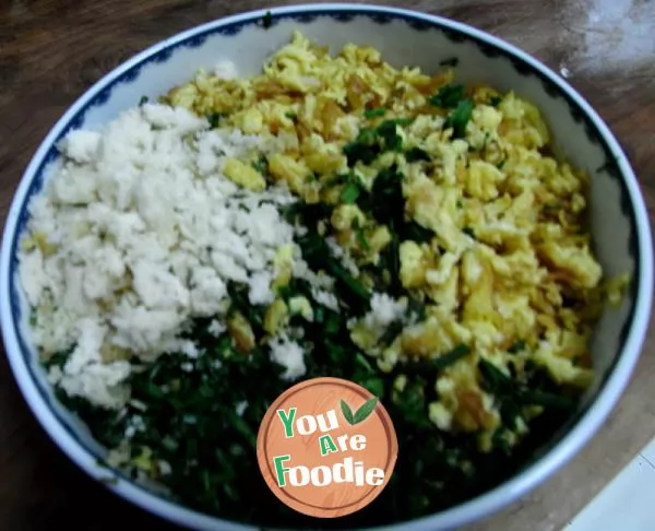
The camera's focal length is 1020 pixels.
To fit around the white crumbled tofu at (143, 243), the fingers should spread 10.8 cm.
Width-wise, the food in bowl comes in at 20.3 cm.
